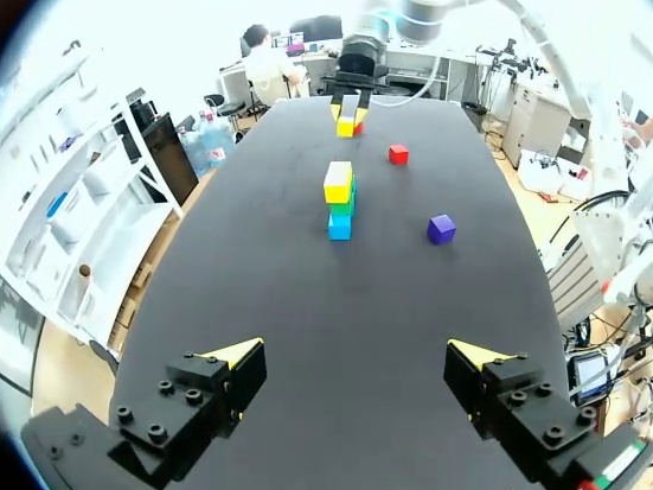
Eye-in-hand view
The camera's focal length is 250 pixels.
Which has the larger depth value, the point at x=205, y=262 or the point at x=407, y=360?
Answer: point at x=205, y=262
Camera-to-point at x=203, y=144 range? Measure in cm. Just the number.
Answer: 189.6
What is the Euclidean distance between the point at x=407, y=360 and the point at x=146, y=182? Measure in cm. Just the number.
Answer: 215.6
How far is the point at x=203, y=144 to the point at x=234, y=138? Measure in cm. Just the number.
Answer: 33.3
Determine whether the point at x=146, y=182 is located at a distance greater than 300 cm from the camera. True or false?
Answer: False.
